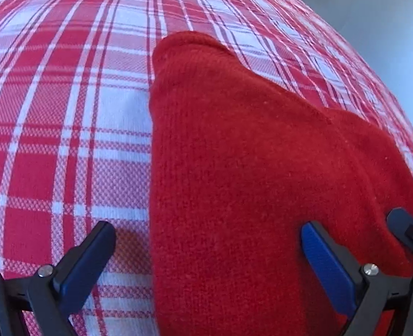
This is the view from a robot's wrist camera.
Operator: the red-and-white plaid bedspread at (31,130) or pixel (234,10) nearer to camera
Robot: The red-and-white plaid bedspread at (31,130).
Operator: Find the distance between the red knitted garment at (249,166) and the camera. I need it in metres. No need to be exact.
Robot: 0.11 metres.
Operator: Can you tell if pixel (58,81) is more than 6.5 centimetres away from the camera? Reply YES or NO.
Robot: YES.
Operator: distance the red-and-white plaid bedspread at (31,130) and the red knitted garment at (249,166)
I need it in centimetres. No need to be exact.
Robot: 15 centimetres.
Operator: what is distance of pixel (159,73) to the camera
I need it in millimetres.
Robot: 140 millimetres.
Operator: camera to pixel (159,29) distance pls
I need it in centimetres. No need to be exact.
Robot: 23 centimetres.
